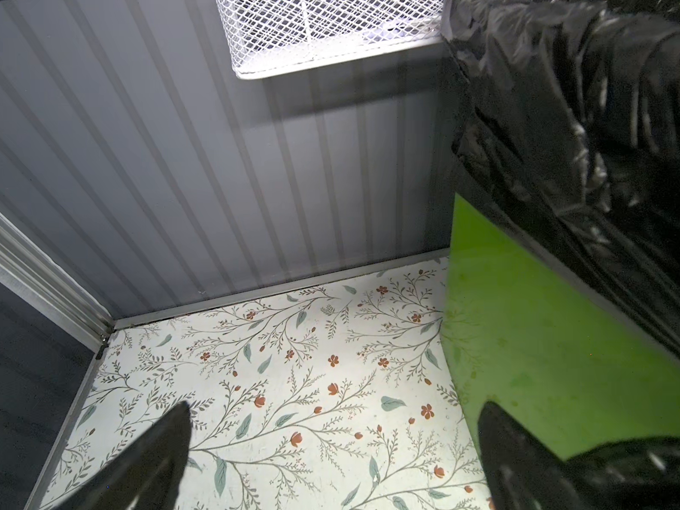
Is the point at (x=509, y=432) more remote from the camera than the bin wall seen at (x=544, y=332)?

No.

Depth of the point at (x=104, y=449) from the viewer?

0.389 m.

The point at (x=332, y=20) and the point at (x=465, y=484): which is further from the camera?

The point at (x=465, y=484).

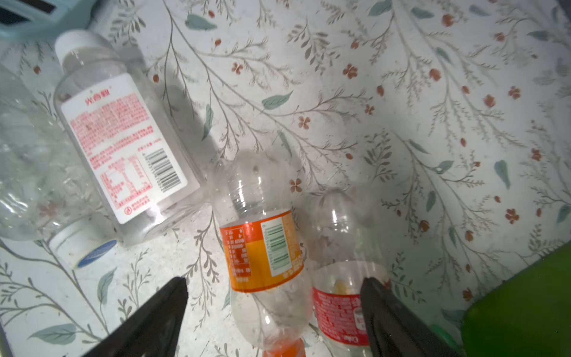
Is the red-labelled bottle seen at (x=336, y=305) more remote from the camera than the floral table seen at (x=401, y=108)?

No.

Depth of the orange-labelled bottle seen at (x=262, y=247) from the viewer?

0.131 m.

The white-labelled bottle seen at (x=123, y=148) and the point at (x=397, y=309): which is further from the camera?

The white-labelled bottle seen at (x=123, y=148).

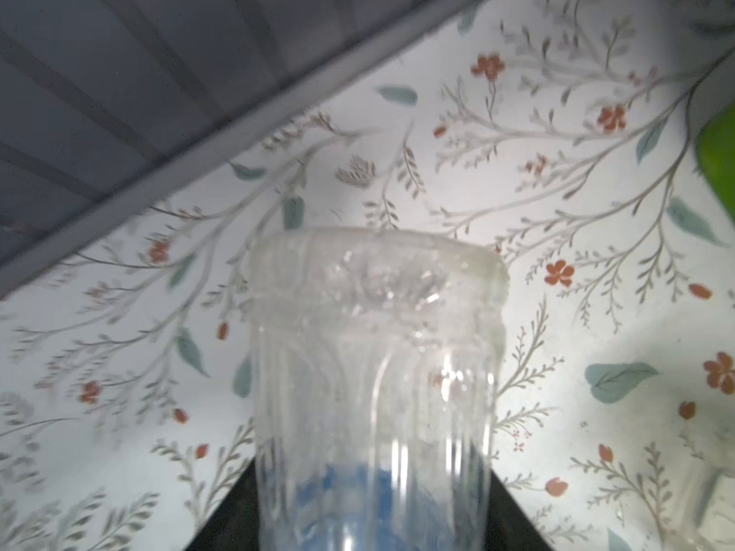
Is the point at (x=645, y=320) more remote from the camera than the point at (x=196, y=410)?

No.

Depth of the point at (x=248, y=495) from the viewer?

0.072 m.

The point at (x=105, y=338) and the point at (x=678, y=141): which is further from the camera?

The point at (x=105, y=338).

